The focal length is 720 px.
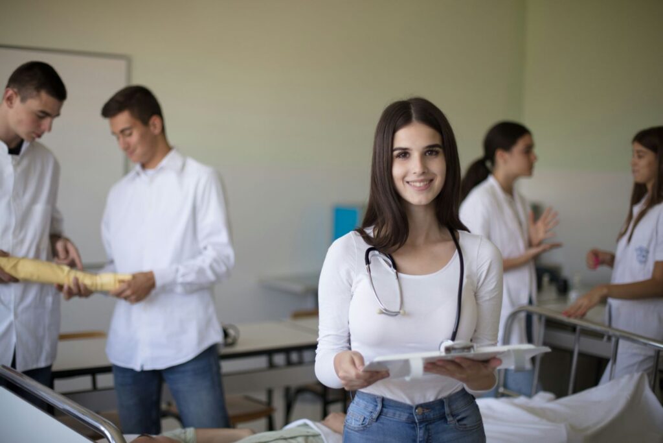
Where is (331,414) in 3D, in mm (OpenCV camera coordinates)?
(-1, 687, 2572)

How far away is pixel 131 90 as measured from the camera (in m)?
2.86

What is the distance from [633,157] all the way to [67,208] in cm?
362

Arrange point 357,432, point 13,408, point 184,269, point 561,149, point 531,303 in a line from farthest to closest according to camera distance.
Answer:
point 561,149 > point 531,303 > point 184,269 > point 13,408 > point 357,432

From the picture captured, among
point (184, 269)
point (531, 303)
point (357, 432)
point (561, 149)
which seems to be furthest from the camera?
point (561, 149)

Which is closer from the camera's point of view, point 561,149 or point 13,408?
point 13,408

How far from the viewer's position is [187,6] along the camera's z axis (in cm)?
534

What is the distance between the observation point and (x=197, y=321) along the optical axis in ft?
9.52

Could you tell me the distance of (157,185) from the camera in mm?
2920

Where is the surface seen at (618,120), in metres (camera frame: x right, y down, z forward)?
(1.70, -0.60, 4.28)

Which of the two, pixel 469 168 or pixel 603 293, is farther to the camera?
pixel 469 168

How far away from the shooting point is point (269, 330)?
4223mm

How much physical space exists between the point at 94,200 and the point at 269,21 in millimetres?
1955

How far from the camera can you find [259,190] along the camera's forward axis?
5824mm

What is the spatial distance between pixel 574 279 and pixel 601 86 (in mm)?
1622

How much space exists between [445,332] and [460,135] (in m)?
5.24

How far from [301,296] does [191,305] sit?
321cm

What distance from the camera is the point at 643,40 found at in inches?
154

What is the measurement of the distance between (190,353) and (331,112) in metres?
3.62

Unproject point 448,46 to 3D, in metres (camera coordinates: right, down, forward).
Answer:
(1.08, -1.62, 6.68)

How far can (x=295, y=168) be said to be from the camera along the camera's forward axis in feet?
19.7

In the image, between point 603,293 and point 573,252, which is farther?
point 573,252

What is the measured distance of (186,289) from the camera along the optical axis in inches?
113
